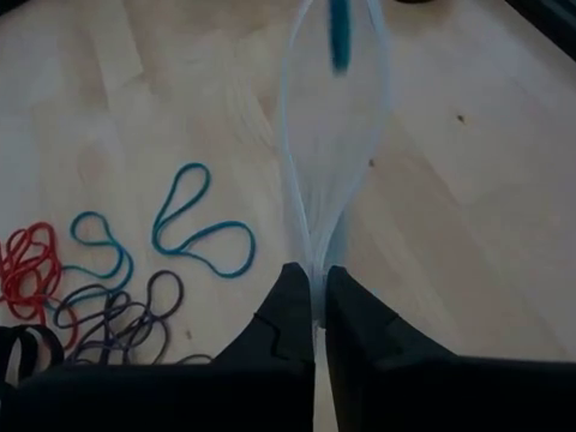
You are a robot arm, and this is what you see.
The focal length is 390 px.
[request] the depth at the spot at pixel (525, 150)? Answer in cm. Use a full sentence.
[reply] The z-distance from the camera to the spot at pixel (525, 150) is 26.3 cm.
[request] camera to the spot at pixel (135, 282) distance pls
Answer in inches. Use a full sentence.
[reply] The camera sees the spot at pixel (135, 282) at a depth of 11.2 in.
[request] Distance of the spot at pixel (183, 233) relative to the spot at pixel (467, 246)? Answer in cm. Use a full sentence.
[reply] The straight-line distance between the spot at pixel (467, 246) and the spot at pixel (183, 233) is 19.7 cm.
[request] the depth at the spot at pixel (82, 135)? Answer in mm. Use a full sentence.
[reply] The spot at pixel (82, 135) has a depth from the camera of 361 mm.
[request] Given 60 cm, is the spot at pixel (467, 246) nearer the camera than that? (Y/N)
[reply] Y
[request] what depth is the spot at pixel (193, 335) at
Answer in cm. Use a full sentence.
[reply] The camera sees the spot at pixel (193, 335) at a depth of 25.9 cm.
